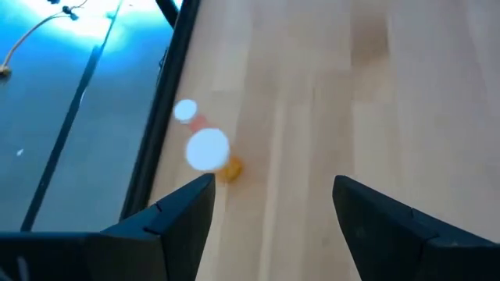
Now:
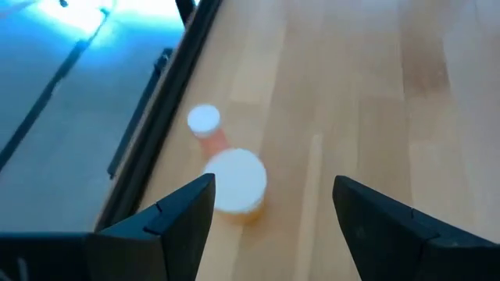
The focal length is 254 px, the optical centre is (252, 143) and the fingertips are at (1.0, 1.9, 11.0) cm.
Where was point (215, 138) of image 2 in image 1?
[197, 122]
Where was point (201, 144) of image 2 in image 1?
[189, 128]
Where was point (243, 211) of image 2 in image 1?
[215, 168]
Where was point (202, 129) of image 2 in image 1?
[185, 117]
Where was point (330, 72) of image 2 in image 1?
[289, 53]
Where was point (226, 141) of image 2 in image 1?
[207, 124]
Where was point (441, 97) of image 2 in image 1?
[382, 65]
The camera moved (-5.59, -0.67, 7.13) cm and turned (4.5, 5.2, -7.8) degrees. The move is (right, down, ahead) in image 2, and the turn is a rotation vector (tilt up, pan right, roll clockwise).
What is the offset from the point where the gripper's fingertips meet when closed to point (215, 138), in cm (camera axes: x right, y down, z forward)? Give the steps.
Match in image 1: (197, 122)
Lens distortion: small
With the camera's turn undone = (197, 122) rotated by (-4.5, -5.2, 7.8) degrees = (175, 133)
Shift in x = 175 − 215 = -40 px
Pixels from centre = 175 − 252 = -77 px
Depth = (focal length × move right − pixels from centre × move ahead) ÷ shift = (254 × (-5.59) − (-77) × 7.13) ÷ (-40) = (-1419.86 − (-549.01)) ÷ (-40) = -870.85 ÷ (-40) = 21.8 cm
Right of the camera = (x − centre x) × depth ÷ focal length = (215 − 252) × 21.8 ÷ 254 = -3.2 cm
Down from the camera = (y − centre y) × depth ÷ focal length = (138 − 143) × 21.8 ÷ 254 = -0.4 cm
From the fingertips = (right, down, depth) − fingertips = (-3.2, -0.4, 21.8) − (1.0, 1.9, 11.0) = (-4.2, -2.3, 10.8) cm
If I closed now, would that point be between the fingertips? no
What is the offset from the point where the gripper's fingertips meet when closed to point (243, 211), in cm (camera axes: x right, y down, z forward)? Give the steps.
Match in image 1: (215, 168)
Lens distortion: small
With the camera's turn undone = (215, 168) rotated by (-4.5, -5.2, 7.8) degrees = (186, 182)
Shift in x = 186 − 243 = -57 px
Pixels from centre = 186 − 252 = -66 px
Depth = (focal length × move right − pixels from centre × move ahead) ÷ shift = (254 × (-5.59) − (-66) × 7.13) ÷ (-57) = (-1419.86 − (-470.58)) ÷ (-57) = -949.28 ÷ (-57) = 16.7 cm
Right of the camera = (x − centre x) × depth ÷ focal length = (243 − 252) × 16.7 ÷ 254 = -0.6 cm
Down from the camera = (y − centre y) × depth ÷ focal length = (211 − 143) × 16.7 ÷ 254 = 4.5 cm
From the fingertips = (right, down, depth) − fingertips = (-0.6, 4.5, 16.7) − (1.0, 1.9, 11.0) = (-1.6, 2.6, 5.7) cm
If I closed now, would that point be between the fingertips? no
